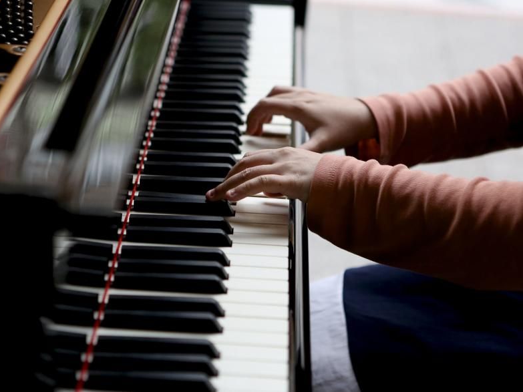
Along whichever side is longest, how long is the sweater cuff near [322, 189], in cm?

7.2 cm

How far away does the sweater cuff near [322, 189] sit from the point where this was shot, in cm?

108.3 cm

